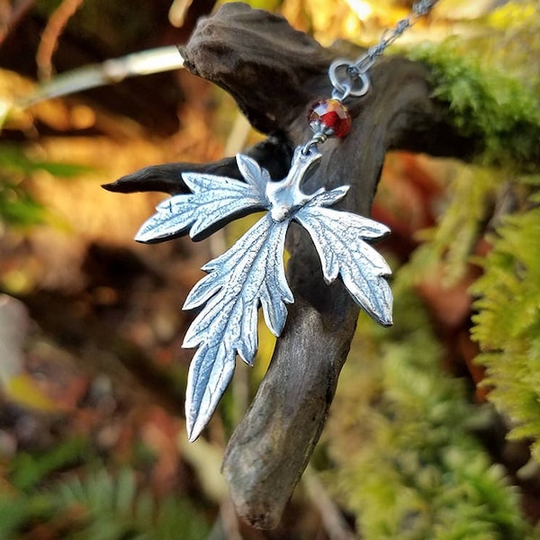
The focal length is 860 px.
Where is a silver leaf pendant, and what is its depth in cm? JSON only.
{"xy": [262, 265], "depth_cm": 13.0}
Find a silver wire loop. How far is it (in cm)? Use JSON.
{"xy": [347, 79], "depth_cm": 15.1}
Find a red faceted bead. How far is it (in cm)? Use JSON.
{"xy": [331, 116], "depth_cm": 14.1}
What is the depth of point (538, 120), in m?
0.16
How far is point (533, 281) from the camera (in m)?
0.15
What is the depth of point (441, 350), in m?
0.20
